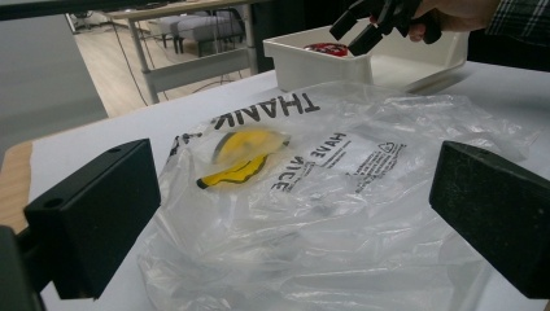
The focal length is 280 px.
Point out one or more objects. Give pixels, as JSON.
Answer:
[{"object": "clear plastic bag", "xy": [337, 195]}]

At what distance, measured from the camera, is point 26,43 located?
1.11 m

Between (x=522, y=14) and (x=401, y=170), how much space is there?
236 mm

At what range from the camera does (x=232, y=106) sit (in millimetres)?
448

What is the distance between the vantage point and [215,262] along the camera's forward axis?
0.20m

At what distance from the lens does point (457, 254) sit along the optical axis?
0.616ft

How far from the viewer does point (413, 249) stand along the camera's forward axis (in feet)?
0.64

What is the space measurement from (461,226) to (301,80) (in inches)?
14.51

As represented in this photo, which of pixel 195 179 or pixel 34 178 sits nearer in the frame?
pixel 195 179

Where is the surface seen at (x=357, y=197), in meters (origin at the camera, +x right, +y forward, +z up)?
(0.066, 0.224, -0.033)

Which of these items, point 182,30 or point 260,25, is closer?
point 260,25

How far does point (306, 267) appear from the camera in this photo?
188mm

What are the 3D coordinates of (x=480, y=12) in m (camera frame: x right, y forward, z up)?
(0.247, 0.335, 0.172)

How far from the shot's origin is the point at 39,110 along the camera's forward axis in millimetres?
1205

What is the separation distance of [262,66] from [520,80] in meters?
1.28

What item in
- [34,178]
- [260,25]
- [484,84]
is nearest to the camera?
[34,178]

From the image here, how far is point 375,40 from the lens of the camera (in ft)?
1.13

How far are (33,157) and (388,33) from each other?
1.546 feet
